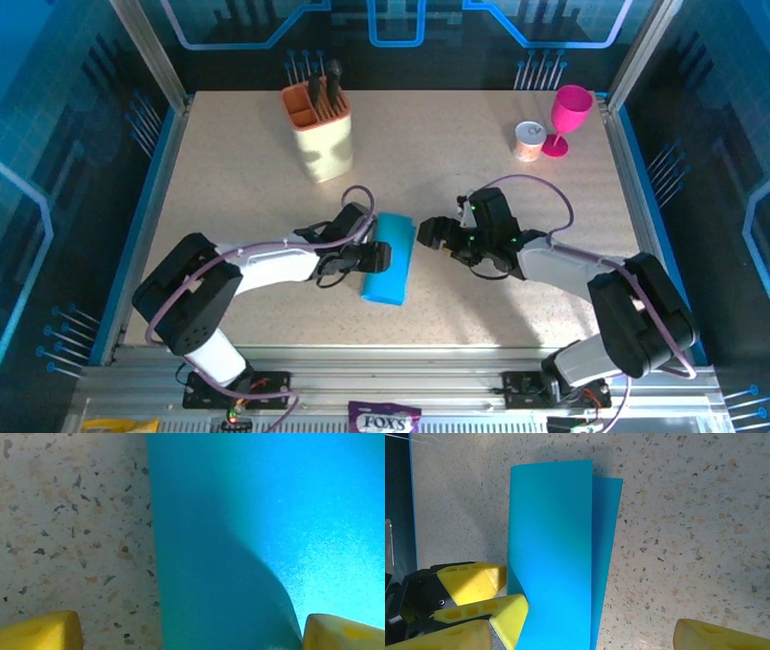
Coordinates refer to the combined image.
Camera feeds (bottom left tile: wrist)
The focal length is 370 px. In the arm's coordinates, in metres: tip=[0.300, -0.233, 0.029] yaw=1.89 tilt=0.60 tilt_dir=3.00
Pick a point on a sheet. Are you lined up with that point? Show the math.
Sheet: pixel (264, 440)
Where the gripper would land if lowered vertically: (191, 633)
Offset right in the picture ≈ 0.016 m
Offset up in the picture ≈ 0.047 m
Picture right, in the arm's axes = (cos(yaw), sin(yaw)) = (cos(1.89), sin(1.89)) = (-0.314, 0.949)
Picture up, in the arm's axes = (-sin(yaw), cos(yaw)) = (-0.949, -0.314)
Move = offset right × picture right + offset up × picture up = 0.016 × (-0.314, 0.949) + 0.047 × (-0.949, -0.314) = (-0.050, 0.000) m
Target = tip + move = (0.300, -0.233) + (-0.050, 0.000) = (0.250, -0.233) m
Length of the move = √((-0.050)² + 0.000²) = 0.050 m
Lined up (within 0.02 m)? 0.050 ≥ 0.02, so no
